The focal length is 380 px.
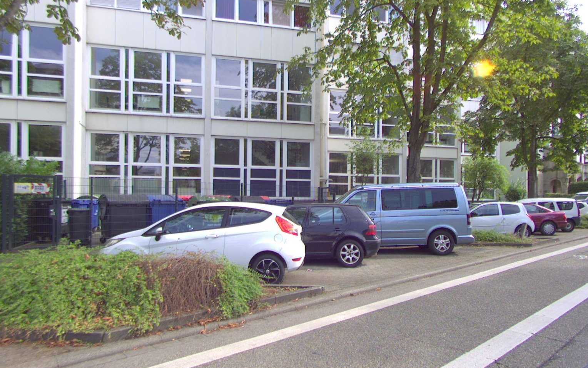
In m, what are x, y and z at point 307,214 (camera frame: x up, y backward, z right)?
(-0.70, -8.94, 0.30)

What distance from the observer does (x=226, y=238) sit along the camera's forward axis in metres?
6.56

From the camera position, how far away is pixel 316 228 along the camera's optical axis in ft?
28.8

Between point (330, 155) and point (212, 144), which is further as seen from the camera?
point (330, 155)

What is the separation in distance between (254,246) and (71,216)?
6.30 meters

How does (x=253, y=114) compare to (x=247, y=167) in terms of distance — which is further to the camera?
(x=253, y=114)

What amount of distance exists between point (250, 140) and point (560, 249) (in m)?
12.7

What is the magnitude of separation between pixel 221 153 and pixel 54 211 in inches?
522

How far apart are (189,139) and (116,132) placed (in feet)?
12.5

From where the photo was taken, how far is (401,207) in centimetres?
1080

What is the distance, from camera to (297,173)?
19.2 m

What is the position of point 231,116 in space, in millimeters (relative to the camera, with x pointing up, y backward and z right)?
(3090, -18266, -3008)

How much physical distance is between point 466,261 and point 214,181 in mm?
11974

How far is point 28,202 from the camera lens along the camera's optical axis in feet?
36.4

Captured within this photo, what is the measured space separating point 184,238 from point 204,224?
41 centimetres

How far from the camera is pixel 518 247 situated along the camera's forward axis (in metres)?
12.0

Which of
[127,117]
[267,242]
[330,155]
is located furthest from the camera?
[330,155]

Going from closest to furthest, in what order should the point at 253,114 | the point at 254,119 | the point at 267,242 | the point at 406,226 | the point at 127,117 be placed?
the point at 267,242
the point at 406,226
the point at 127,117
the point at 254,119
the point at 253,114

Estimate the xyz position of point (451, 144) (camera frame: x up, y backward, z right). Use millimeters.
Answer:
(2703, -28170, 11220)

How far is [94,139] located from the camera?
18.2 meters

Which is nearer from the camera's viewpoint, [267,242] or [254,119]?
[267,242]

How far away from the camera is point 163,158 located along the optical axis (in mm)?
17344

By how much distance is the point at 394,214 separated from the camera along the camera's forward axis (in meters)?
10.8
